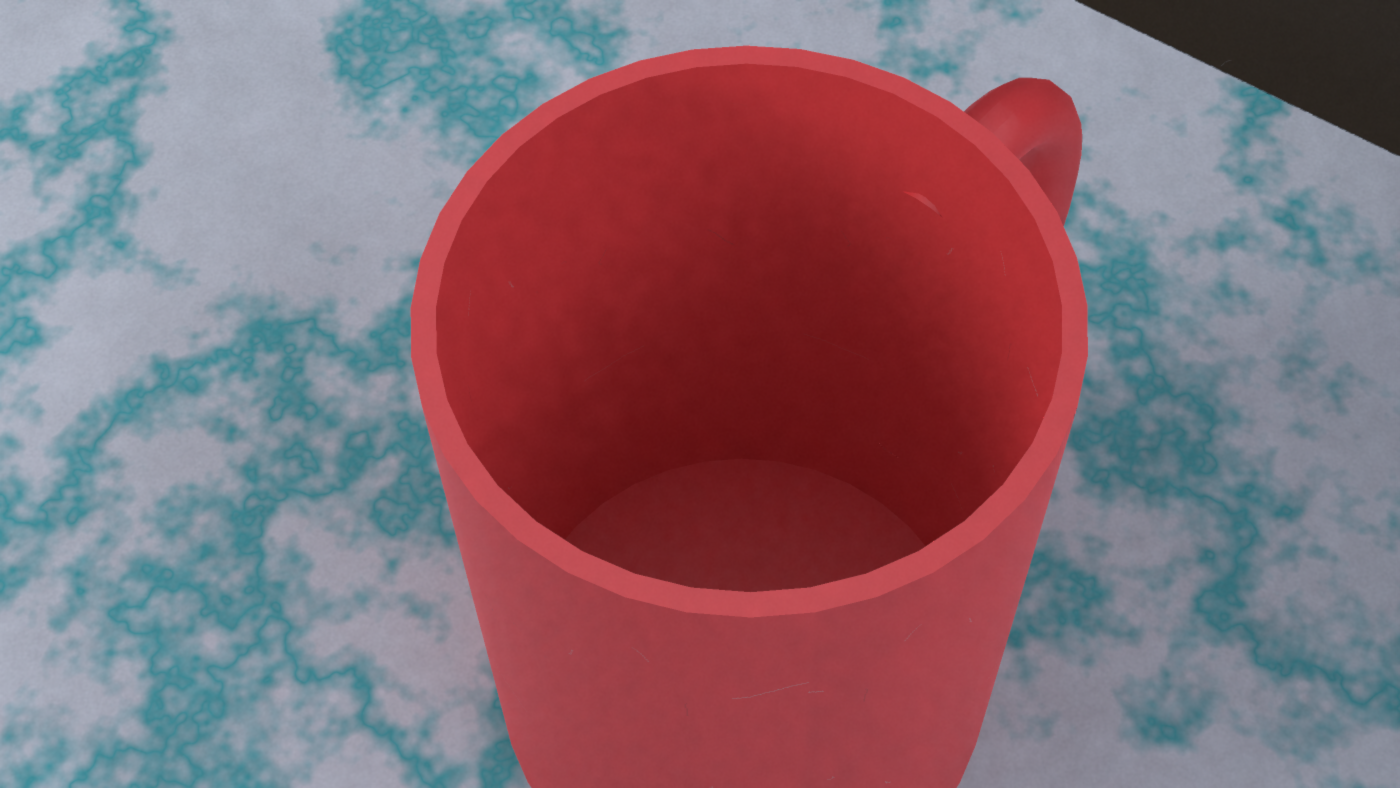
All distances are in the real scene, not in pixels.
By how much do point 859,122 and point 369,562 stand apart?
0.129 metres

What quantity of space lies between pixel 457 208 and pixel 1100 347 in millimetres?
156

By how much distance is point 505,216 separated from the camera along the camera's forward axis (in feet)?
0.836

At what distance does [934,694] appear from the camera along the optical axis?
0.256m

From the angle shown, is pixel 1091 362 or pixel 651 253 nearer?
pixel 651 253

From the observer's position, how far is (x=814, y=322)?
0.304 metres

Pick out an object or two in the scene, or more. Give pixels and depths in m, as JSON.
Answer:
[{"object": "mug", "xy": [753, 413], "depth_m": 0.331}]

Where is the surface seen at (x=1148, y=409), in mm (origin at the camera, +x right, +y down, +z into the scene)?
(80, 3, 354)

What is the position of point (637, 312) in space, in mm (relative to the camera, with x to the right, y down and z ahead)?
(-9, -12, 298)

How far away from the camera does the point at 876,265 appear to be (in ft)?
0.934

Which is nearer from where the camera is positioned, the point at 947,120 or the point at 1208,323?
the point at 947,120

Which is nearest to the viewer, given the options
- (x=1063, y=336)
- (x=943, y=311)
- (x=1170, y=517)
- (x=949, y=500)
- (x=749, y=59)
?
(x=1063, y=336)

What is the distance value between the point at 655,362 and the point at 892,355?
38 mm

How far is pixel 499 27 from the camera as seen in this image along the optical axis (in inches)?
15.79

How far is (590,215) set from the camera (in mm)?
272

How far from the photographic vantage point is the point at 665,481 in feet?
1.126

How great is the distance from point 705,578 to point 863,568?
0.087 feet

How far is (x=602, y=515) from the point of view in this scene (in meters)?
0.340
